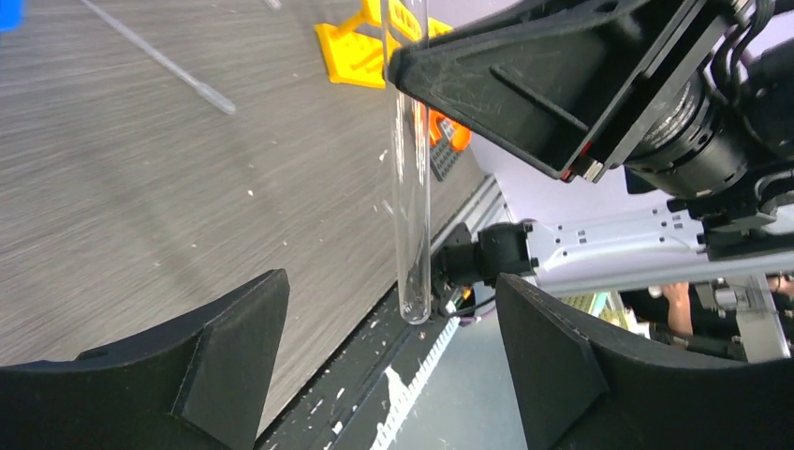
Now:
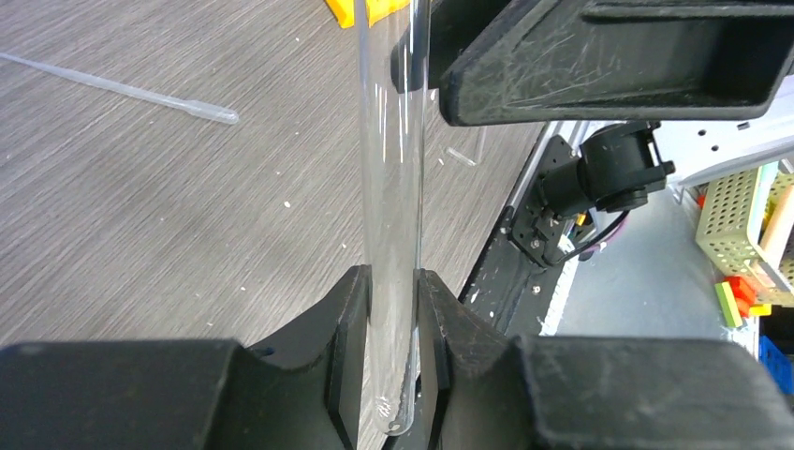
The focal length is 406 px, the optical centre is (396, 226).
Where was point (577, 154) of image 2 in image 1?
[475, 240]
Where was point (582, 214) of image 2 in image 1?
[469, 289]
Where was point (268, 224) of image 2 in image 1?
[230, 202]
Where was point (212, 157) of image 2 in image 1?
[203, 132]
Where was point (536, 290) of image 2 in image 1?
[422, 336]
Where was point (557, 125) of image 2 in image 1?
[464, 216]
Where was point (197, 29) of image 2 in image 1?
[223, 35]
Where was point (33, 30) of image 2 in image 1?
out of view
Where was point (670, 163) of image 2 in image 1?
[536, 259]
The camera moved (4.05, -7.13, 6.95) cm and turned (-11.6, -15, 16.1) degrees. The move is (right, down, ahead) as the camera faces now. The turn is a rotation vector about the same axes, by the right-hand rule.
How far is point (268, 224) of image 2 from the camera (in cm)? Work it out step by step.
Same point in image 1: (230, 202)
Lens distortion: small
Corrected for the turn = (230, 202) rotated by (11.6, 15, -16.1) degrees = (330, 154)
Parallax in y = 154 − 224 = -70 px
Pixels from centre = 154 − 226 = -72 px
Depth = (focal length × move down − pixels from centre × move ahead) / parallax = (406 × (-7.13) − (-72) × 6.95) / (-70) = (-2894.78 − (-500.4)) / (-70) = -2394.38 / (-70) = 34.2 cm
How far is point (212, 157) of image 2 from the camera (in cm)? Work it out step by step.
Same point in image 1: (203, 132)
Lens distortion: small
Corrected for the turn = (203, 132) rotated by (11.6, 15, -16.1) degrees = (285, 96)
Parallax in x = 285 − 212 = 73 px
Pixels from centre = 285 − 396 = -111 px
Depth = (focal length × move right − pixels from centre × move ahead) / parallax = (406 × 4.05 − (-111) × 6.95) / 73 = (1644.3 − (-771.45)) / 73 = 2415.75 / 73 = 33.1 cm
